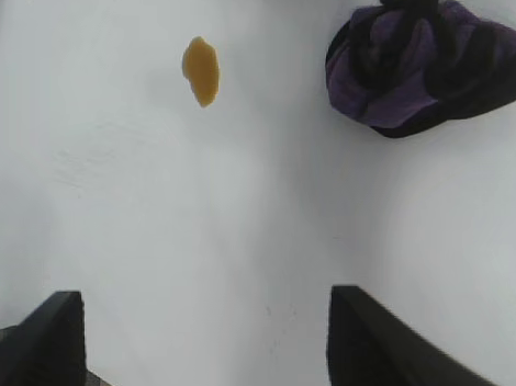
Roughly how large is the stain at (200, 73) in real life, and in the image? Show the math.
Real size ~ 4.5 cm
Endpoints: (200, 37), (200, 105)
Apparent size = 105 - 37 = 68 px
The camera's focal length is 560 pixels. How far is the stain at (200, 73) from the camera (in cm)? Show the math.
Distance = focal length * real size / apparent size = 560 * 4.5 / 68 = 37.1 cm
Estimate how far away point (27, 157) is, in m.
0.487
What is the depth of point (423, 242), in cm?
30.1
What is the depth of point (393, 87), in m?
0.257
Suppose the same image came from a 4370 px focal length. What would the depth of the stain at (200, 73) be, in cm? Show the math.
Distance = focal length * real size / apparent size = 4370 * 4.5 / 68 = 289.2 cm
